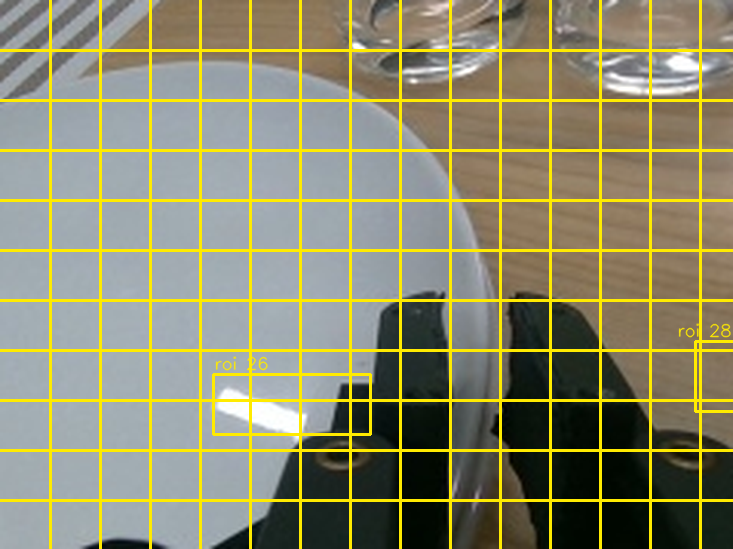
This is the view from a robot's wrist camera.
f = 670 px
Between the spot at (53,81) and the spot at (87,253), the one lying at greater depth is the spot at (53,81).
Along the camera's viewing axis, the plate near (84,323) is 17.8 cm out.
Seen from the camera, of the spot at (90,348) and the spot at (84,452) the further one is the spot at (90,348).
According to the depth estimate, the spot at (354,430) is 7.0 cm from the camera.
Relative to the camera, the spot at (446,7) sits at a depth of 19.8 cm.
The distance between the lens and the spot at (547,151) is 18.4 cm.
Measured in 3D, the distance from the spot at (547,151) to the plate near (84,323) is 13.2 cm.
